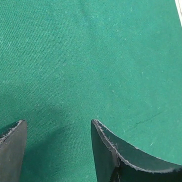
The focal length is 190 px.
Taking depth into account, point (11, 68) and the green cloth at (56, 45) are 0.047 metres apart.
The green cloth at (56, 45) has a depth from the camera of 0.172 metres.
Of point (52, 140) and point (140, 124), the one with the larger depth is point (140, 124).
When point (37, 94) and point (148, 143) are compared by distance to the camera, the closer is point (37, 94).
